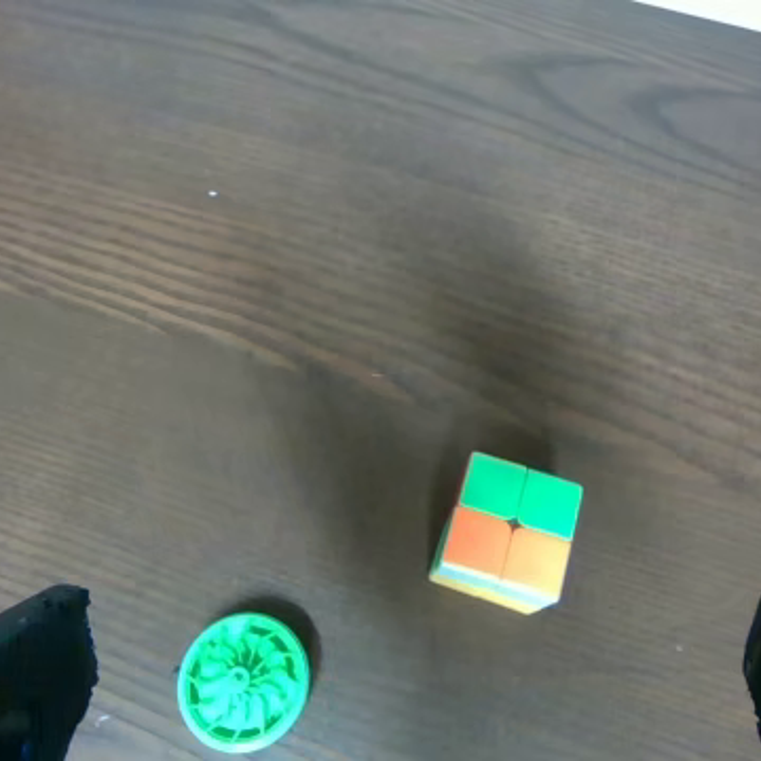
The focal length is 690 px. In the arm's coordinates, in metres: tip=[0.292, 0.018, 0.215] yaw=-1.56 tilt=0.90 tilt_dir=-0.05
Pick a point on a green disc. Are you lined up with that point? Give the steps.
Green disc: at (244, 679)
Where the gripper would land, going straight down: (365, 680)
Error right in the image ≈ -0.049 m
Error up in the image ≈ -0.001 m
Image right, in the arm's axes = (cos(yaw), sin(yaw)) = (cos(-1.56), sin(-1.56)) = (0.011, -1.000)
Image up, in the arm's axes = (-sin(yaw), cos(yaw)) = (1.000, 0.011)
Move = error right × image right + error up × image up = -0.049 × (0.011, -1.000) + (-0.001) × (1.000, 0.011) = (-0.002, 0.049) m
New position = tip + move = (0.292, 0.018) + (-0.002, 0.049) = (0.290, 0.067) m
Length of the move = √((-0.002)² + 0.049²) = 0.049 m
Lined up (within 0.02 m)? 0.049 ≥ 0.02, so no
